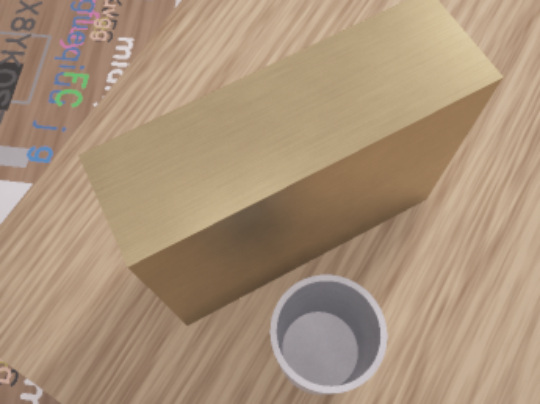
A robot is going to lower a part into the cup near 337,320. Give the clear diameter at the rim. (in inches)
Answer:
1.8
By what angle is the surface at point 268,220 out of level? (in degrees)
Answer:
90
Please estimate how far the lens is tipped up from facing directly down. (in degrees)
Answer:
22
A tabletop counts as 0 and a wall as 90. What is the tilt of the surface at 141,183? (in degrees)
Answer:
0
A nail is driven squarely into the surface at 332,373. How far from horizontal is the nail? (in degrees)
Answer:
90
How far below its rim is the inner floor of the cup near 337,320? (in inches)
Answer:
2.5
